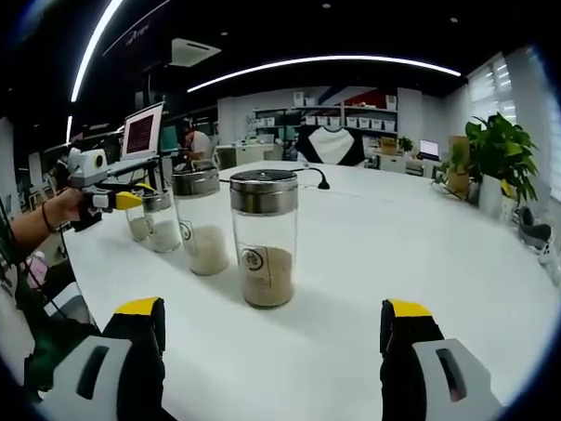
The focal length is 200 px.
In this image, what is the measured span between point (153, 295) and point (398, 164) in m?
2.818

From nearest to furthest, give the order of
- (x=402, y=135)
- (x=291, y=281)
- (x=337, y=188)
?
1. (x=291, y=281)
2. (x=337, y=188)
3. (x=402, y=135)

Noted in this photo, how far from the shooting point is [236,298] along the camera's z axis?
0.599 feet

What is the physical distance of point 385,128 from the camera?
3.946 m

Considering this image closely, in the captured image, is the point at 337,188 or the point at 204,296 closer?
the point at 204,296

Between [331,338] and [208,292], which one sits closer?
[331,338]

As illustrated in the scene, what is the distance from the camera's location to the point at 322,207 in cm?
43.0

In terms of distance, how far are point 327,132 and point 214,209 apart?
1.278 m

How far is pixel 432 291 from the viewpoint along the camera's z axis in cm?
16.6

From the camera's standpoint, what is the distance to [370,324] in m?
0.143

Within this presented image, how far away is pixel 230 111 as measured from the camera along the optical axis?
18.613 ft

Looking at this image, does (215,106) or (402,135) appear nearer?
(402,135)

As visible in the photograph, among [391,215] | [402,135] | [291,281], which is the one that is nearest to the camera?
[291,281]

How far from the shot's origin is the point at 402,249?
25.7 cm

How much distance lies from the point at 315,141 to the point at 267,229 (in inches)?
50.07

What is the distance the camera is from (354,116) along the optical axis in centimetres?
425.8

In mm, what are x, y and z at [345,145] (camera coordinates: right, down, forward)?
(450, -445, 1239)

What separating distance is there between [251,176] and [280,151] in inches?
169.04

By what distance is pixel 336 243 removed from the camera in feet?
0.934

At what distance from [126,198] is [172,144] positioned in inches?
68.19

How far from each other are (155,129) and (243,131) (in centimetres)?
558.3

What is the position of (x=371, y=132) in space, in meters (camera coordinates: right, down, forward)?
(2.239, -1.901, 4.140)

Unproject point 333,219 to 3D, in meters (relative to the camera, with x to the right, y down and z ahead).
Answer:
(0.103, 0.018, 0.367)
